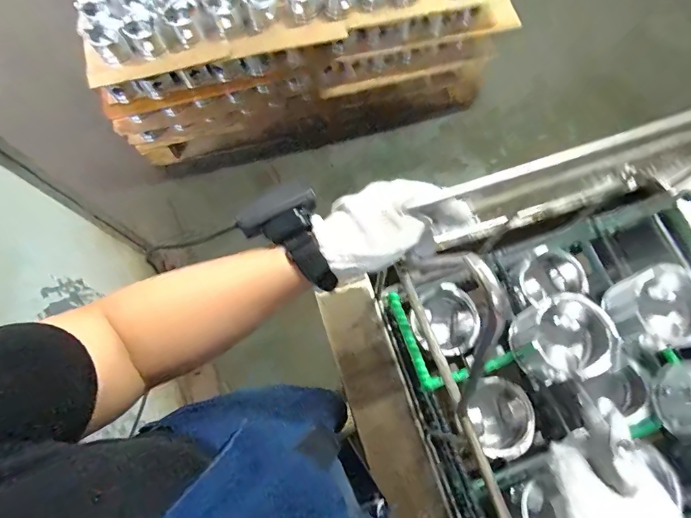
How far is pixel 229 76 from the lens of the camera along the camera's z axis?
4.105 ft

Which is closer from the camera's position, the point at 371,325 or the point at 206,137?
the point at 371,325

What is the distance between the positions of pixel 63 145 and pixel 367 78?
96.1 cm

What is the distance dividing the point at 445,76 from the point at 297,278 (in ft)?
4.25

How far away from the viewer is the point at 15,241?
0.91 m

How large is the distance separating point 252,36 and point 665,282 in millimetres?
1129

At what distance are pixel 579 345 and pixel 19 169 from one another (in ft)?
3.43

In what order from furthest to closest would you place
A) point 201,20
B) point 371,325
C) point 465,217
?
1. point 201,20
2. point 371,325
3. point 465,217

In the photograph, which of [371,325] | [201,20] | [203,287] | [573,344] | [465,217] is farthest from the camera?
[201,20]

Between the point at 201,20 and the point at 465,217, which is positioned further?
the point at 201,20

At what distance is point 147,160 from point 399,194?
1363 mm

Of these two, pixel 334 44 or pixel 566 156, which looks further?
pixel 334 44

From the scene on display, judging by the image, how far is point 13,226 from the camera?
89.5 centimetres

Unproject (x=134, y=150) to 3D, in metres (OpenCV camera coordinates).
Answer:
(-0.698, -0.361, 1.429)

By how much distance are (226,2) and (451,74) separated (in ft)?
2.39

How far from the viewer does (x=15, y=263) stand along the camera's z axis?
0.94 meters

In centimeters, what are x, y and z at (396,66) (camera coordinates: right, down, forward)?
(16.6, -62.1, 136.1)

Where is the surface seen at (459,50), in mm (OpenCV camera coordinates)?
(365, -664, 1340)

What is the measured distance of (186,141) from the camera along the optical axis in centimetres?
146.4

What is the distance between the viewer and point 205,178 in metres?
1.65

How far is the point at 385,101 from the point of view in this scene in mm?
1482

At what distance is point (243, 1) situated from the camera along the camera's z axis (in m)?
1.16

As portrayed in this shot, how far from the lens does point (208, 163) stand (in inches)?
62.54
